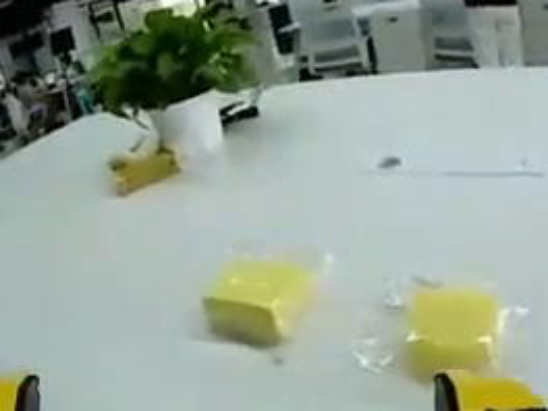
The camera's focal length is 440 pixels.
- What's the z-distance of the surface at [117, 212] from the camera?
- roughly 77.6 centimeters
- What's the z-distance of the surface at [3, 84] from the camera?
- roughly 511.2 centimeters
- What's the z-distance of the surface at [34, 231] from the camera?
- roughly 79.4 centimeters
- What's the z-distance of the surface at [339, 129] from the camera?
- roughly 86.8 centimeters
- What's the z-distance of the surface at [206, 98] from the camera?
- roughly 89.3 centimeters
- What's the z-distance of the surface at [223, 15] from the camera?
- roughly 86.2 centimeters
